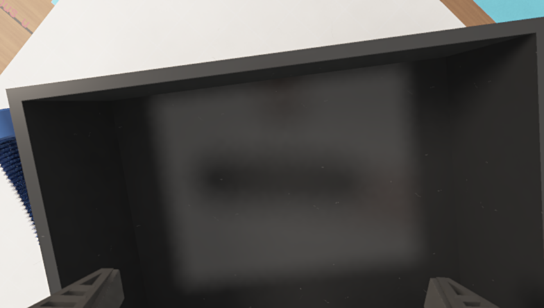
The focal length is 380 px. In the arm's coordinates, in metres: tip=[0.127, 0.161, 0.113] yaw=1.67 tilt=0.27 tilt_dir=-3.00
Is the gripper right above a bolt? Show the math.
Bolt: pixel (13, 162)
Going straight down, the gripper lands at: (277, 207)
Offset right in the picture ≈ -0.153 m
Offset up in the picture ≈ 0.027 m
Picture right, in the arm's axes = (cos(yaw), sin(yaw)) = (cos(1.67), sin(1.67)) = (-0.099, 0.995)
Picture up, in the arm's axes = (-sin(yaw), cos(yaw)) = (-0.995, -0.099)
Move = offset right × picture right + offset up × picture up = -0.153 × (-0.099, 0.995) + 0.027 × (-0.995, -0.099) = (-0.012, -0.155) m
Target = tip + move = (0.127, 0.161) + (-0.012, -0.155) = (0.115, 0.006) m
Length of the move = √((-0.012)² + (-0.155)²) = 0.155 m
Lined up (within 0.02 m)? 0.155 ≥ 0.02, so no
